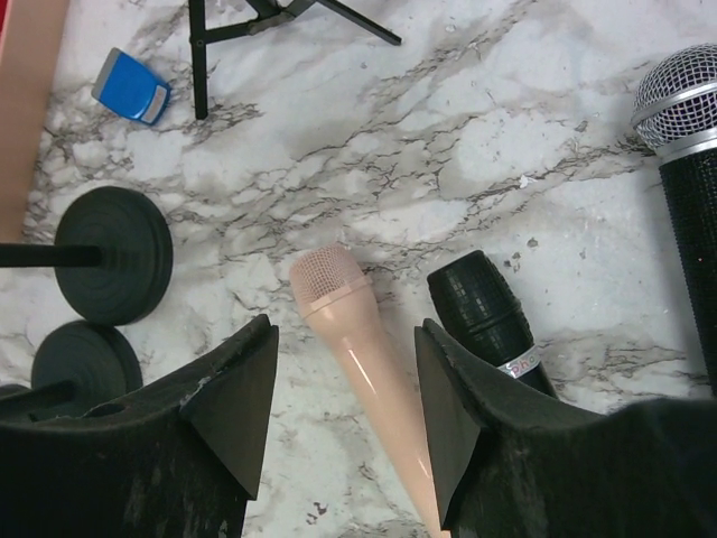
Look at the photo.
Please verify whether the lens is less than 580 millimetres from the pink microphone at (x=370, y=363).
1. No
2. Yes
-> 2.
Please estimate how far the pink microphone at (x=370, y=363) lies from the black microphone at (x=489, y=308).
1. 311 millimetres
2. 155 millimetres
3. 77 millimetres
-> 3.
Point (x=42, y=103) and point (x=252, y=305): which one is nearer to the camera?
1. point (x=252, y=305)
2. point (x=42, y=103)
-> 1.
